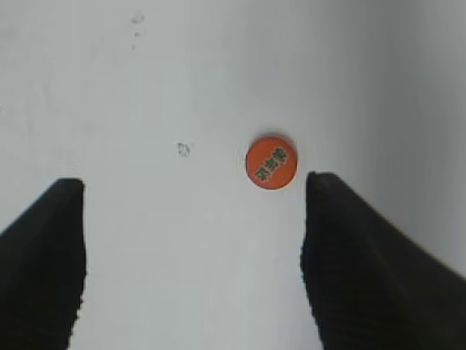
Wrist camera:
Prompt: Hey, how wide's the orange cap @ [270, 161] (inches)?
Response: 1.1in

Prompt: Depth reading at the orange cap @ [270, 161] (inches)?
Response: 12.0in

